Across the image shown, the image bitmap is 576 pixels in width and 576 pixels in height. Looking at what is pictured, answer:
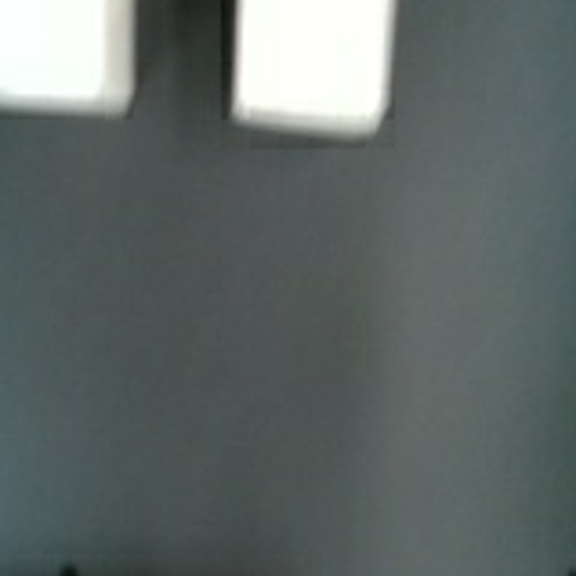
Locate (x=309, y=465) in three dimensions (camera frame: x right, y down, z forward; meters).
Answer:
(0.006, 0.028, 0.158)

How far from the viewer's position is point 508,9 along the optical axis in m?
0.15

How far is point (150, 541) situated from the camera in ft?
0.51

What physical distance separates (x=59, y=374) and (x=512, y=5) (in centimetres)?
13.2

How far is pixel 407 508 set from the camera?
161 mm

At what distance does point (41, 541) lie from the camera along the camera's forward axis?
0.15 meters

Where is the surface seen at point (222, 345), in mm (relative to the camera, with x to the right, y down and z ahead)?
(-18, 9, 154)

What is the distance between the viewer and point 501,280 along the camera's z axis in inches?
6.26

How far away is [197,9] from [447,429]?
0.09m

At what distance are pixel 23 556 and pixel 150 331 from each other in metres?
0.05

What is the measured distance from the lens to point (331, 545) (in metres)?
0.16

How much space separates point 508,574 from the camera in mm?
164

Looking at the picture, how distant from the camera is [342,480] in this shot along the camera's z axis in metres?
0.16

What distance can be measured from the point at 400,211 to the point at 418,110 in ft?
0.05

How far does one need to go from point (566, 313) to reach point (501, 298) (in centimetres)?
1.9

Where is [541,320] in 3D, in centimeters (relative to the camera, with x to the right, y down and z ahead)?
(7.1, 0.5, 16.0)

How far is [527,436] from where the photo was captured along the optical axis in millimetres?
162

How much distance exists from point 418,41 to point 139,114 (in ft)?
0.24
